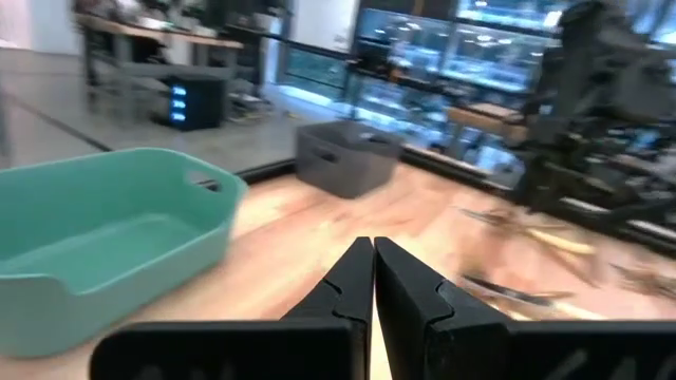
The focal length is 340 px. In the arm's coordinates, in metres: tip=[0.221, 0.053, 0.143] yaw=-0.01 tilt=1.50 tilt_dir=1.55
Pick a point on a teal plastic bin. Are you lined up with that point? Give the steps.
Teal plastic bin: pixel (100, 238)
Where the gripper would land if lowered straight down: below the image
Gap right in the image ≈ -0.221 m
Gap up in the image ≈ 0.197 m
Image right, in the arm's axes = (cos(yaw), sin(yaw)) = (cos(-0.01), sin(-0.01)) = (1.000, -0.010)
Image up, in the arm's axes = (-sin(yaw), cos(yaw)) = (0.010, 1.000)
Move = gap right × image right + gap up × image up = -0.221 × (1.000, -0.010) + 0.197 × (0.010, 1.000) = (-0.219, 0.199) m
Goal = tip + move = (0.221, 0.053) + (-0.219, 0.199) = (0.002, 0.252) m
Length of the move = √((-0.219)² + 0.199²) = 0.296 m
Lined up (within 0.02 m)? 0.296 ≥ 0.02, so no
